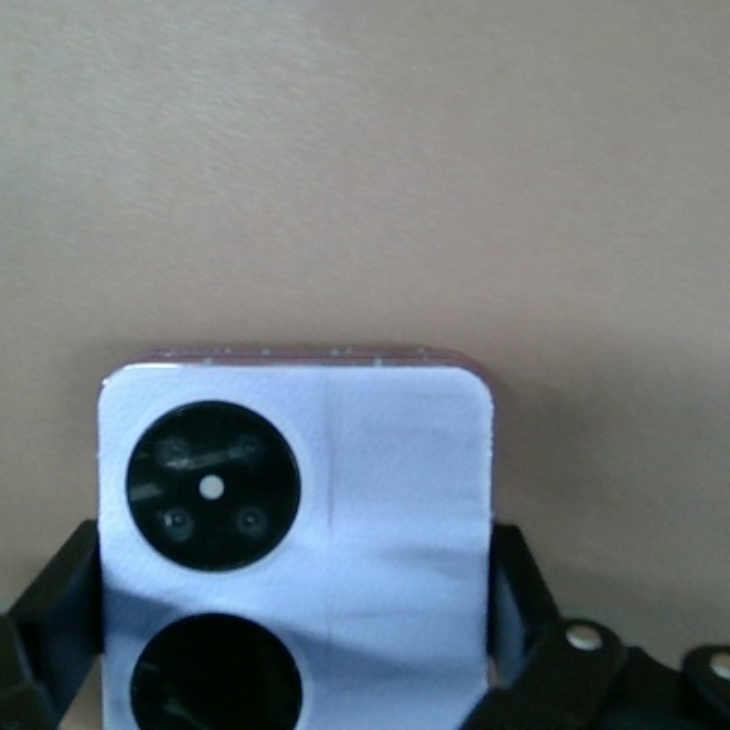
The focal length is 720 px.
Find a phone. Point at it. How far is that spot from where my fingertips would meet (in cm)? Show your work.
Where the fingertips would meet: pixel (306, 549), depth ≈ 16.4 cm
Phone: pixel (298, 507), depth ≈ 13.5 cm
Ahead = object depth − fingertip depth = 13.5 − 16.4 = -2.9 cm
Right of the fingertips ≈ 0.0 cm
Down from the fingertips ≈ -1.8 cm
Total distance = √(ahead² + right² + down²) = √((-2.9)² + 0.0² + (-1.8)²) = 3.4 cm
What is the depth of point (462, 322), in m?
0.152
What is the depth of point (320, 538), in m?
0.135
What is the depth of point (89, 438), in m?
0.156
